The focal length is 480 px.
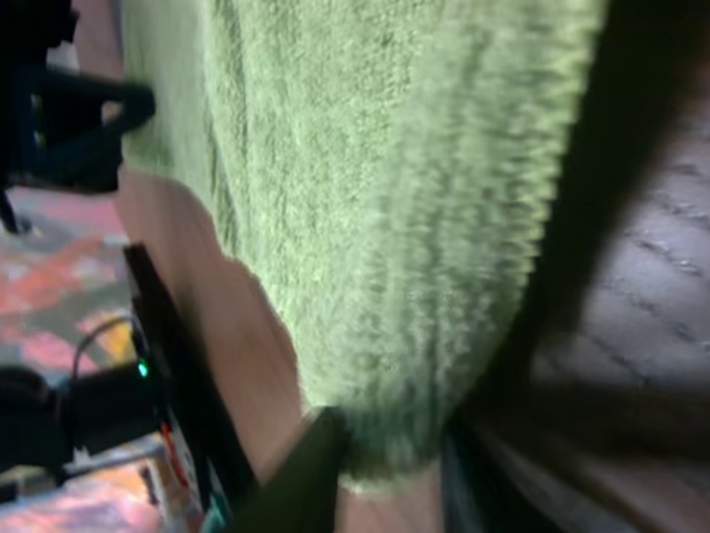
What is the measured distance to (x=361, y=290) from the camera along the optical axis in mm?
77

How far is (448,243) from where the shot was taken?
0.209ft

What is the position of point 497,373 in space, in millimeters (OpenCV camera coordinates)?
(26, 20, 87)

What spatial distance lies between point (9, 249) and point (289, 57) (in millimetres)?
1195

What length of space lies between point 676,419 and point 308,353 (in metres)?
0.10

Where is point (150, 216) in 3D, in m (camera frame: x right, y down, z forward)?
(-0.180, -0.044, 0.434)

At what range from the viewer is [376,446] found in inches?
3.32

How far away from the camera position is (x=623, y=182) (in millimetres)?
58

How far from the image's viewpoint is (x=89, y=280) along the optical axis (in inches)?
46.99

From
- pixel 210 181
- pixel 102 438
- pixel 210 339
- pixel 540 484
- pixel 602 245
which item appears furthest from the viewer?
pixel 102 438

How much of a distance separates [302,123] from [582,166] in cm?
7.8

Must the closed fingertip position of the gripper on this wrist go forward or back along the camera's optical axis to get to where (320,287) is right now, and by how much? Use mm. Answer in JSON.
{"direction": "forward", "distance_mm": 38}

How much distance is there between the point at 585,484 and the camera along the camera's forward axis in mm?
74

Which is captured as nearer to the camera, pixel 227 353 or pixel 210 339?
pixel 227 353

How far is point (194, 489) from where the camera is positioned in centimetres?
33.3

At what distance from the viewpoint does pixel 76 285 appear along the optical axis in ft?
3.88

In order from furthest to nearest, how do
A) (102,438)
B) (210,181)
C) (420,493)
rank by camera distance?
(102,438)
(210,181)
(420,493)

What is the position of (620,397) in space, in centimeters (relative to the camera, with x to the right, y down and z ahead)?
(3.7, 1.8, 6.5)

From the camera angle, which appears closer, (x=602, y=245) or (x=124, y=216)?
(x=602, y=245)

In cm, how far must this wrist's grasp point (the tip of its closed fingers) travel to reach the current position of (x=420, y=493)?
3.9

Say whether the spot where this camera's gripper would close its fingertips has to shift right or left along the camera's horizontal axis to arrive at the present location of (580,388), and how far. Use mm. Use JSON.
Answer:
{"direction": "right", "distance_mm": 29}

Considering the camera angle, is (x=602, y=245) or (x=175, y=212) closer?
(x=602, y=245)

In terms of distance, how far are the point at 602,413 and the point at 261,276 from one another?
0.13 metres

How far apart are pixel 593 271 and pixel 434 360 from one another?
0.086ft

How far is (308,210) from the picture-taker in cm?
13.2

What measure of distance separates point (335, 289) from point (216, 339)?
0.20m

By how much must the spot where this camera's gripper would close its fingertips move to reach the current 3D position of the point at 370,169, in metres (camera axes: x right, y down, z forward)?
(-0.002, -0.055, 0.006)
